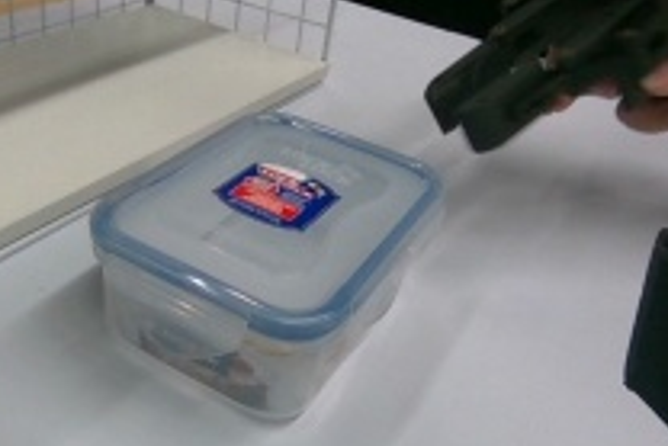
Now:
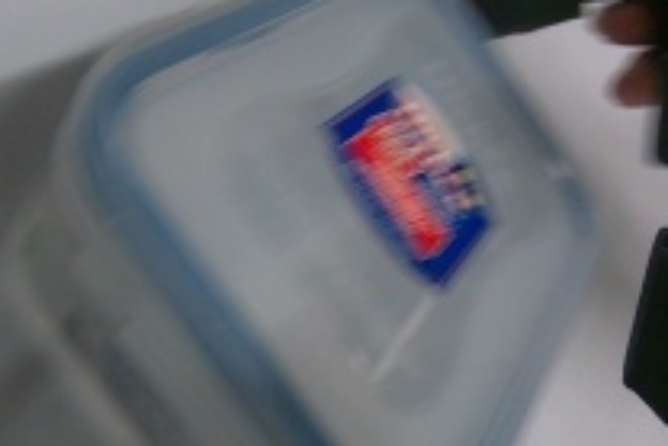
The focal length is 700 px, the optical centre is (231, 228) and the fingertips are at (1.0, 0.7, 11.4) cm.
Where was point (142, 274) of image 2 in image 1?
[134, 265]
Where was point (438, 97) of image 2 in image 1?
[285, 162]
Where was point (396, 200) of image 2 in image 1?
[266, 205]
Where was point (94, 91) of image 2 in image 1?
[96, 217]
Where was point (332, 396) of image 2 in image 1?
[243, 279]
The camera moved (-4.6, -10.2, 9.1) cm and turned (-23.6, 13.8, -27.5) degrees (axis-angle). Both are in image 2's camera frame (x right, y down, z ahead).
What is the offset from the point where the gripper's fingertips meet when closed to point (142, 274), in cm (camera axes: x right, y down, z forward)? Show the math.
Match in image 1: (134, 265)
Lens distortion: small
Corrected for the turn = (134, 265) rotated by (23.6, -13.8, 27.5) degrees = (10, -136)
Shift in y = -136 - 274 = -410 px
Pixels from centre = -136 - 228 = -364 px
Depth = (focal length × move down - pixels from centre × move ahead) / shift = (700 × (-10.2) - (-364) × 9.1) / (-410) = (-7140 - (-3312.4)) / (-410) = -3827.6 / (-410) = 9.3 cm
Right of the camera = (x - centre x) × depth / focal length = (142 - 231) × 9.3 / 700 = -1.2 cm
Down from the camera = (y - centre y) × depth / focal length = (274 - 228) × 9.3 / 700 = 0.6 cm
Offset = (right, down, depth) - fingertips = (-1.2, 0.6, 9.3) - (1.0, 0.7, 11.4) = (-2.2, -0.1, -2.1) cm
Would the fingertips close on that exact spot? maybe
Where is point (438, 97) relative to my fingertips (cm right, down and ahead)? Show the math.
Match in image 1: (285, 162)
Lens distortion: small
Corrected for the turn = (285, 162) rotated by (23.6, -13.8, 27.5) degrees = (219, -154)
Shift in y = -154 - 97 = -251 px
Pixels from centre = -154 - 228 = -382 px
Depth = (focal length × move down - pixels from centre × move ahead) / shift = (700 × (-10.2) - (-382) × 9.1) / (-251) = (-7140 - (-3476.2)) / (-251) = -3663.8 / (-251) = 14.6 cm
Right of the camera = (x - centre x) × depth / focal length = (438 - 231) × 14.6 / 700 = 4.3 cm
Down from the camera = (y - centre y) × depth / focal length = (97 - 228) × 14.6 / 700 = -2.7 cm
Offset = (right, down, depth) - fingertips = (4.3, -2.7, 14.6) - (1.0, 0.7, 11.4) = (3.3, -3.4, 3.2) cm
Would the fingertips close on that exact spot? no
